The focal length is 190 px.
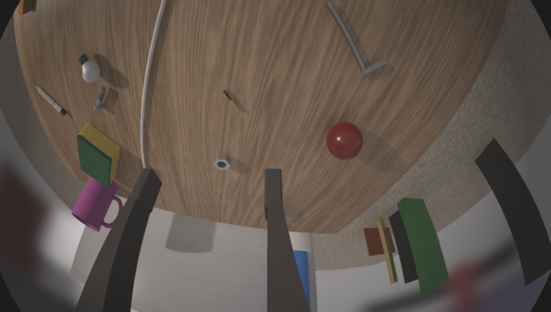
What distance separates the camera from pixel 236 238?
516 mm

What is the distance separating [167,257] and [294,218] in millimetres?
381

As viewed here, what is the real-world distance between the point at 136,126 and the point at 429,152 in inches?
63.05

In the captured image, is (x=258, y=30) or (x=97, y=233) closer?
(x=258, y=30)

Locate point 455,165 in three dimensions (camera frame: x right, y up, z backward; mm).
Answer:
(1717, -90, -1175)

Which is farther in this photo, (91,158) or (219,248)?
(219,248)

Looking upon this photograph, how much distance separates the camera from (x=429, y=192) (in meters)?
1.472

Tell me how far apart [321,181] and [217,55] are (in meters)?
0.212

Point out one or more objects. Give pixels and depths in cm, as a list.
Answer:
- ball (344,140): 16.6 cm
- sponge (97,155): 18.3 cm
- bolt (230,100): 17.0 cm
- nut (221,164): 23.4 cm
- bulb (89,69): 11.1 cm
- hex key (351,42): 12.6 cm

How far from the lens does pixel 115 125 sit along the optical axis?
0.618 feet

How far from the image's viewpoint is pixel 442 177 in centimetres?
129.5

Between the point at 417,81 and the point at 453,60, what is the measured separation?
0.203ft

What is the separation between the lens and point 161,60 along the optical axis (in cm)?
13.8

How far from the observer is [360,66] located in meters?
0.141

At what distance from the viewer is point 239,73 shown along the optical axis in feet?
0.505

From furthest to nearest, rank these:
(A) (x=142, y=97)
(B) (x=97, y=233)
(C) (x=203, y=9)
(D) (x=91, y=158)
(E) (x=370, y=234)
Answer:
(E) (x=370, y=234) → (B) (x=97, y=233) → (D) (x=91, y=158) → (A) (x=142, y=97) → (C) (x=203, y=9)

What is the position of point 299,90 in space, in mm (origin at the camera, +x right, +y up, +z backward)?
(22, 62, -166)

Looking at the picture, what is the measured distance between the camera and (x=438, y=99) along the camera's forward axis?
157 mm
